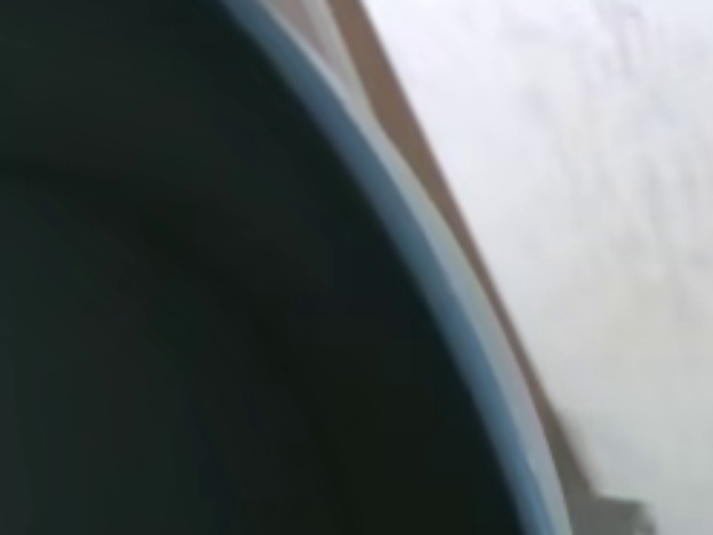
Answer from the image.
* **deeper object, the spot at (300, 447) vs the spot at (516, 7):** spot at (516, 7)
